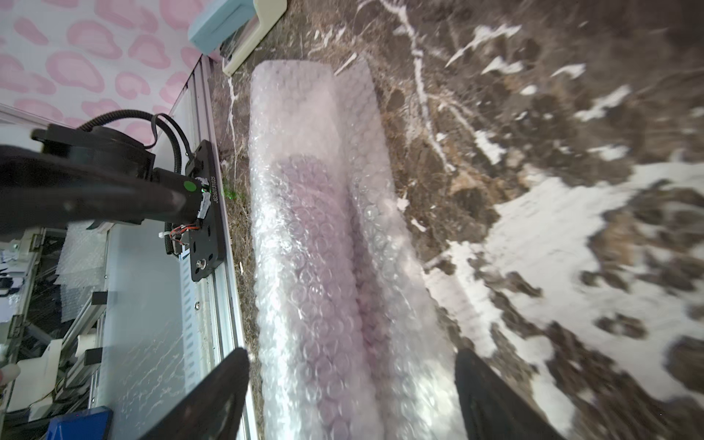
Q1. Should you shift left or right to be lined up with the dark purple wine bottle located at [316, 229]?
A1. Left.

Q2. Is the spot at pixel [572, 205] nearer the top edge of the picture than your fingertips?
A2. Yes.

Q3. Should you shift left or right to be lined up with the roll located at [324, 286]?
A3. Left.

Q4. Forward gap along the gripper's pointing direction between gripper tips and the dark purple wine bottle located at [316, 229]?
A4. 0.076 metres.

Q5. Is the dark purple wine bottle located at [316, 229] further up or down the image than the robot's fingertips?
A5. Up.

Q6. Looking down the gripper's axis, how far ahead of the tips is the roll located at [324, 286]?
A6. 0.053 metres.

